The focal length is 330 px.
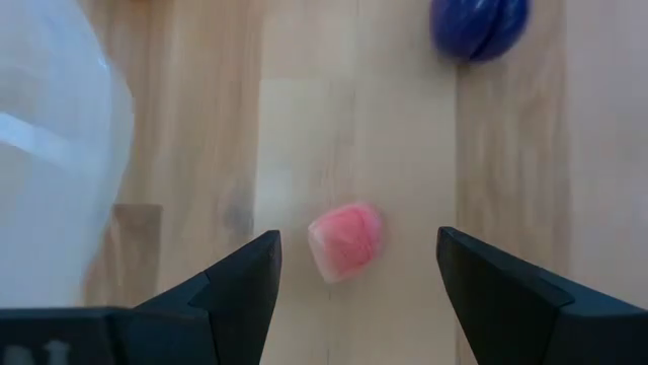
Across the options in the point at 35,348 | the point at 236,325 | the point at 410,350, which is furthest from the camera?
the point at 410,350

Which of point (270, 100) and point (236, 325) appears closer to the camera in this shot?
point (236, 325)

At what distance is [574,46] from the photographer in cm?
13.9

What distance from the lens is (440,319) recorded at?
5.33 inches

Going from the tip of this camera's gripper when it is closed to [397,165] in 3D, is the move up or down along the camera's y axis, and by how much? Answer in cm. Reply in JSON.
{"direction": "up", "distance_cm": 2.8}

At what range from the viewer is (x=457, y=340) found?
134mm

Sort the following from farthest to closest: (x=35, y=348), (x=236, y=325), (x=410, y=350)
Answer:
(x=410, y=350) → (x=236, y=325) → (x=35, y=348)

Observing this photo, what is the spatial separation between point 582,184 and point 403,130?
0.077m

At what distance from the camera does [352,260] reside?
131 mm

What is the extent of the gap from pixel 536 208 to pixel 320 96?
0.339ft

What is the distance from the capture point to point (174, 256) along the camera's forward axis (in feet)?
0.484

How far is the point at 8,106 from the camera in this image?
0.156 meters

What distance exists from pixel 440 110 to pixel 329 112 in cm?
4.9

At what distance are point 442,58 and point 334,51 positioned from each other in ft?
0.158

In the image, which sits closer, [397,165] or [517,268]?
[517,268]

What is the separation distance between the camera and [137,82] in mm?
155

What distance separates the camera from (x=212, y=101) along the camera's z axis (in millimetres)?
151

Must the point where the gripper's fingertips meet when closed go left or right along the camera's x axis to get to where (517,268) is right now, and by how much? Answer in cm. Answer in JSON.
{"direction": "right", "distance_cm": 3.3}

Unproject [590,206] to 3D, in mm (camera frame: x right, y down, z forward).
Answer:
(109, 8, 134)

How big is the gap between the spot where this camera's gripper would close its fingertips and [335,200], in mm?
36

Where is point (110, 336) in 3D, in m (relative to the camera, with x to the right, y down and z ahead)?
(-0.024, 0.017, 0.036)

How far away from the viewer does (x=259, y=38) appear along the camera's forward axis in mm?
152

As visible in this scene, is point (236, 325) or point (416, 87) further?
point (416, 87)

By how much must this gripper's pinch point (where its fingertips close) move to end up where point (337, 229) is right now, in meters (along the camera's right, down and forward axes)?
(-0.006, -0.002, 0.022)

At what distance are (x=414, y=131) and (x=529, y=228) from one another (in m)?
0.062

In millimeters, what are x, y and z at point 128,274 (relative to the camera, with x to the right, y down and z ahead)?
(-91, 40, 149)

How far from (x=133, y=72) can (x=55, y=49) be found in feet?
0.132
